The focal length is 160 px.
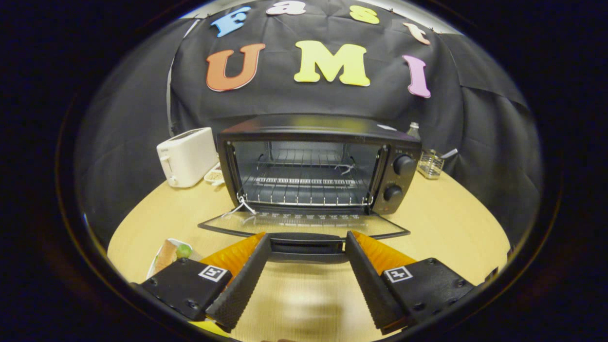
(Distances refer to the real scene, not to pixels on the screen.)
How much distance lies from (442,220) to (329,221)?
279 mm

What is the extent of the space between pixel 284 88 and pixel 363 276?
2.317 ft

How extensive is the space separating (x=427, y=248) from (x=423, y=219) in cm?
9.5

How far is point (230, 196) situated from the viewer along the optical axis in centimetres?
27.9

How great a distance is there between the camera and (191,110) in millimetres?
592

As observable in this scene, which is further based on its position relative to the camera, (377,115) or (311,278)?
(377,115)

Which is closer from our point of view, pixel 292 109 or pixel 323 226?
pixel 323 226

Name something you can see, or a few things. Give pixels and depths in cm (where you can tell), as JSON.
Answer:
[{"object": "bottle", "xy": [414, 129], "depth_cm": 39.1}, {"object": "white toaster", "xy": [186, 156], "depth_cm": 36.5}, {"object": "black toaster oven", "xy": [319, 163]}, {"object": "small dish", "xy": [215, 176], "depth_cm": 44.1}, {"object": "wooden table", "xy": [448, 224]}, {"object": "wire rack", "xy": [302, 185]}]

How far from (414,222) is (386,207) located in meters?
0.090

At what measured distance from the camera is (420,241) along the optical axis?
211mm

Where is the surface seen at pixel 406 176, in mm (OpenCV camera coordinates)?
(173, 8, 231)

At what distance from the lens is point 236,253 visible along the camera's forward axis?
0.313 ft

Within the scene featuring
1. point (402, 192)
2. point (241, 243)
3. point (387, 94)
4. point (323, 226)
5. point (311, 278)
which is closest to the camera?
point (241, 243)

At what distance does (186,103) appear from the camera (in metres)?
0.569

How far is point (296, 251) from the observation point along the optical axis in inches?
5.50

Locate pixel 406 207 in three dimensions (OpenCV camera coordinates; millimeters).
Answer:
(249, 99, 320)

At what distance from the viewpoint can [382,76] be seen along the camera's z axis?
0.548m

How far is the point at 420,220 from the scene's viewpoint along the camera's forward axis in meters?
0.267
